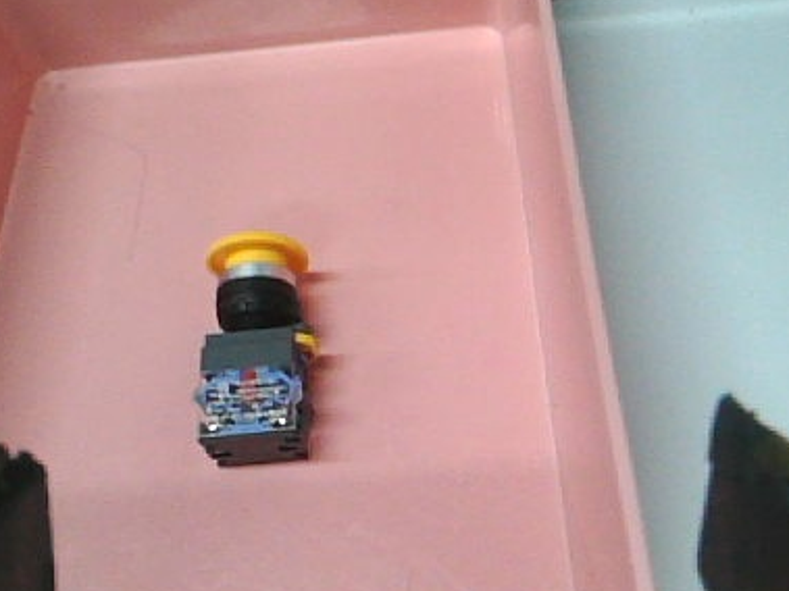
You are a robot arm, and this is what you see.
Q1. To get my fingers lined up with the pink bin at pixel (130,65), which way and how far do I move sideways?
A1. The off-center distance of the pink bin from the gripper centerline is 11 cm to the left.

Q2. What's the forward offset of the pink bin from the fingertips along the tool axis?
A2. Depth-wise, along the approach, the pink bin lies in front of the fingers by 37 cm.

